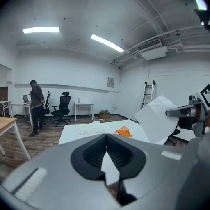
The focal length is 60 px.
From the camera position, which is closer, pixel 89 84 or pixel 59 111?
pixel 59 111

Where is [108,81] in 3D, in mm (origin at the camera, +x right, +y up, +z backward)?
(148, 1130, -2890)

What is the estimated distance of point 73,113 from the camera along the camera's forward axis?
8.056ft

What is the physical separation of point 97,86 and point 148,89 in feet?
6.814

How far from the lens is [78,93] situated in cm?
241.8

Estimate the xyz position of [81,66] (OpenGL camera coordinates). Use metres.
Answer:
(-0.977, 1.583, -2.182)

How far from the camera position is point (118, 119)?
270.9 centimetres

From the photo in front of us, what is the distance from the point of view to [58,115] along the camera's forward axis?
5.141 feet

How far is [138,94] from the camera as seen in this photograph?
2342 mm

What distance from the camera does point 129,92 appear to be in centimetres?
269.4

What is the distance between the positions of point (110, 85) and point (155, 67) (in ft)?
6.715

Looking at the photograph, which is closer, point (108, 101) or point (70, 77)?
point (70, 77)

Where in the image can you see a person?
(37, 107)

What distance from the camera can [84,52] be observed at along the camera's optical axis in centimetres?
201.0

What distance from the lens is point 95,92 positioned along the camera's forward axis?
2734 mm

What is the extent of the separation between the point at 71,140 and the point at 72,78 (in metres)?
2.417

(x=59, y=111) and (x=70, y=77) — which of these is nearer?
(x=59, y=111)

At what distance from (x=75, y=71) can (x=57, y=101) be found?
1.372m
